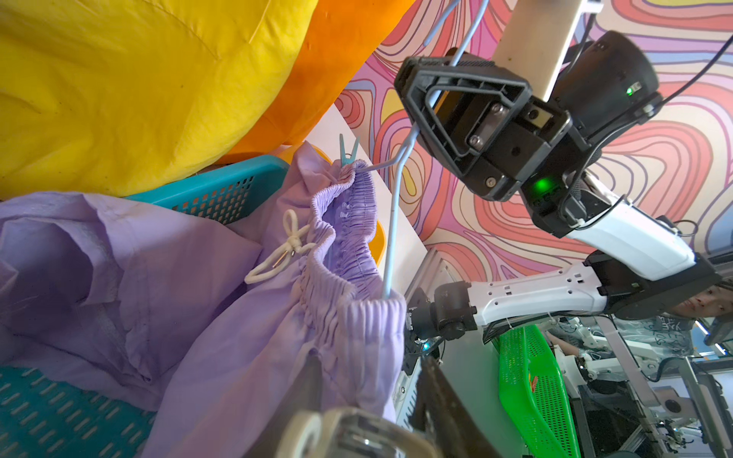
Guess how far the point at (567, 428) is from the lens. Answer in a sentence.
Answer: The range from the camera to the point at (567, 428) is 71.9 centimeters.
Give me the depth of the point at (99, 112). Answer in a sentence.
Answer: The point at (99, 112) appears at a camera distance of 21.4 centimeters.
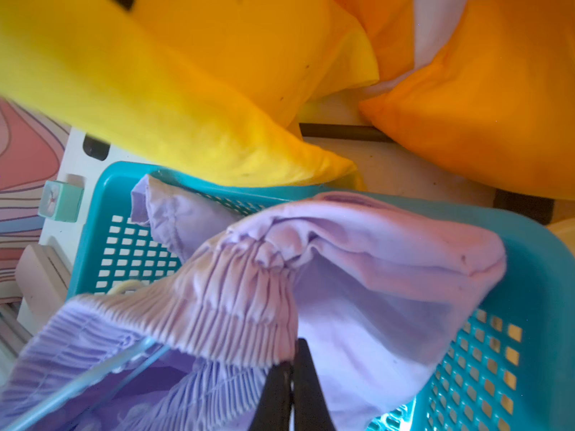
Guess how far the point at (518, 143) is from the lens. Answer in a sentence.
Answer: The range from the camera to the point at (518, 143) is 13.1 centimeters.
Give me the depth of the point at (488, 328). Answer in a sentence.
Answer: The point at (488, 328) appears at a camera distance of 13.2 centimeters.
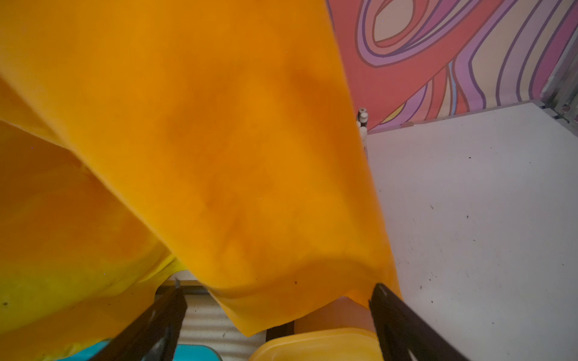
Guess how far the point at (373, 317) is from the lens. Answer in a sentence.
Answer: The range from the camera to the point at (373, 317) is 9.5 centimeters.
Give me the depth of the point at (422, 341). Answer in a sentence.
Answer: The point at (422, 341) appears at a camera distance of 6.4 centimeters.
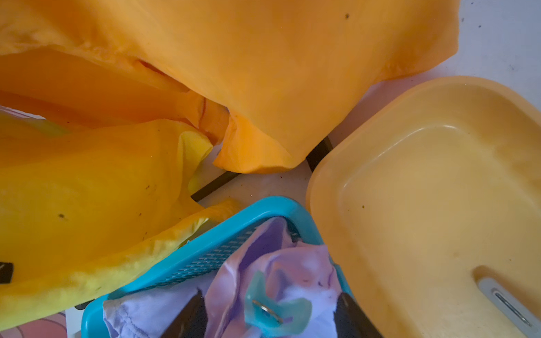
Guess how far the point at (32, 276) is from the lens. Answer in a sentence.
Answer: The range from the camera to the point at (32, 276) is 13.7 centimeters.
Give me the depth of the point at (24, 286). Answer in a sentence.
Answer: The point at (24, 286) appears at a camera distance of 12.1 centimeters.
